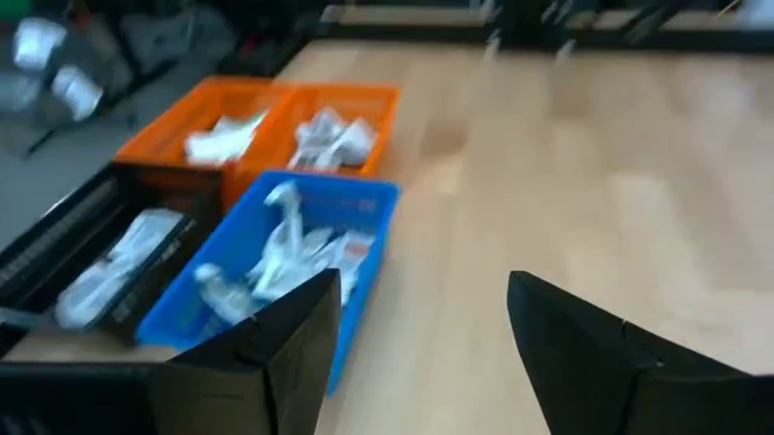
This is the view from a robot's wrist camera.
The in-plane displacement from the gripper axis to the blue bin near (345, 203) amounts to 4.6 centimetres to the left and 3.6 centimetres down.
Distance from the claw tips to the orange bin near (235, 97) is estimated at 40.8 centimetres.
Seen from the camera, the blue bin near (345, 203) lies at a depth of 30.5 centimetres.
